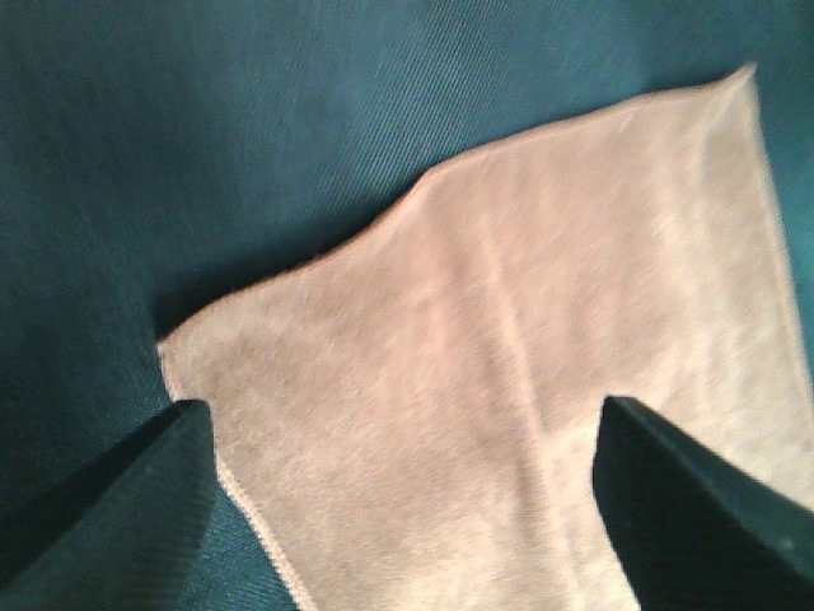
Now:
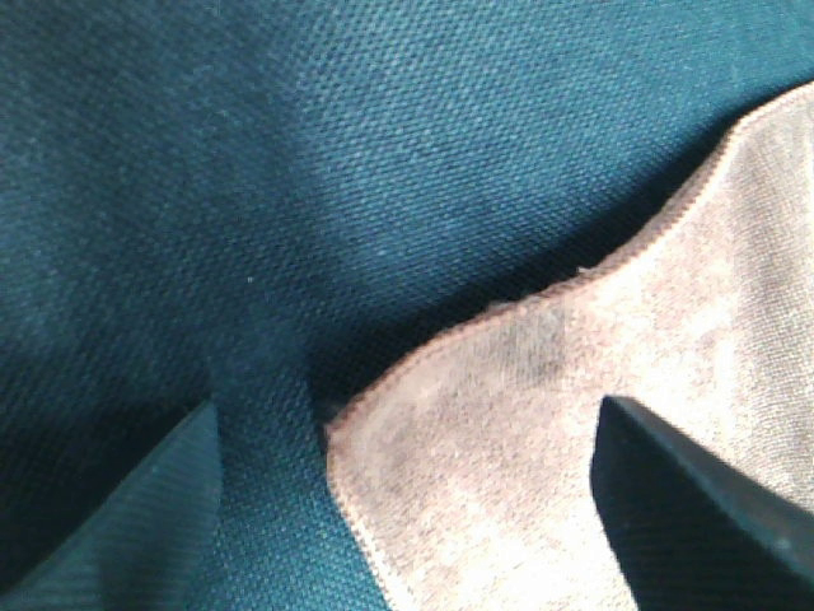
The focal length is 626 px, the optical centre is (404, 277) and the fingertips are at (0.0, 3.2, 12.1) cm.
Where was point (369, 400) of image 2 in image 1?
[188, 333]
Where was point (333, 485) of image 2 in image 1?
[169, 388]
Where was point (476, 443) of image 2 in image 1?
[267, 368]
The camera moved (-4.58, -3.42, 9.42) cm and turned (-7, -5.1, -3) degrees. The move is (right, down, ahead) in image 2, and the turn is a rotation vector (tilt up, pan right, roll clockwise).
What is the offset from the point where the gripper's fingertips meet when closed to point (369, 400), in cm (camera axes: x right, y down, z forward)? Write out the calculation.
In image 1: (188, 333)
Lens distortion: small
Corrected for the turn = (188, 333) rotated by (7, 5.1, 3) degrees = (249, 246)
Parallax in y = 246 - 400 = -154 px
Pixels from centre = 246 - 277 = -31 px
Depth = (focal length · move down - pixels from centre · move ahead) / parallax = (626 · (-3.42) - (-31) · 9.42) / (-154) = (-2140.92 - (-292.02)) / (-154) = -1848.9 / (-154) = 12.0 cm
Right of the camera = (x - centre x) · depth / focal length = (369 - 404) · 12.0 / 626 = -0.7 cm
Down from the camera = (y - centre y) · depth / focal length = (400 - 277) · 12.0 / 626 = 2.4 cm
Offset = (right, down, depth) - fingertips = (-0.7, 2.4, 12.0) - (0.0, 3.2, 12.1) = (-0.7, -0.8, -0.1) cm
Would the fingertips close on that exact spot? yes
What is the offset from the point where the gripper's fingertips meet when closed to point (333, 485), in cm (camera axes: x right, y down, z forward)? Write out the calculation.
In image 1: (169, 388)
Lens distortion: small
Corrected for the turn = (169, 388) rotated by (7, 5.1, 3) degrees = (230, 298)
Parallax in y = 298 - 485 = -187 px
Pixels from centre = 298 - 277 = 21 px
Depth = (focal length · move down - pixels from centre · move ahead) / parallax = (626 · (-3.42) - 21 · 9.42) / (-187) = (-2140.92 - 197.82) / (-187) = -2338.74 / (-187) = 12.5 cm
Right of the camera = (x - centre x) · depth / focal length = (333 - 404) · 12.5 / 626 = -1.4 cm
Down from the camera = (y - centre y) · depth / focal length = (485 - 277) · 12.5 / 626 = 4.2 cm
Offset = (right, down, depth) - fingertips = (-1.4, 4.2, 12.5) - (0.0, 3.2, 12.1) = (-1.4, 1.0, 0.4) cm
Would the fingertips close on that exact spot? maybe
